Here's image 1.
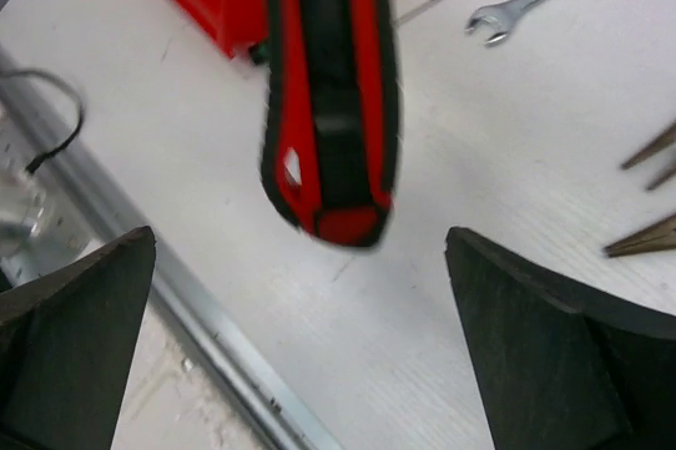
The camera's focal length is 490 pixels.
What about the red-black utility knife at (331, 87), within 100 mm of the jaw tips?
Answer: Yes.
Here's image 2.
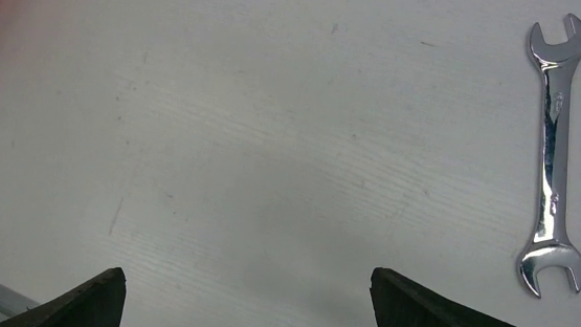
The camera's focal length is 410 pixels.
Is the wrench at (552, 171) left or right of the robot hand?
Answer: Right.
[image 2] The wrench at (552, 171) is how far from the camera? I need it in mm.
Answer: 247 mm.
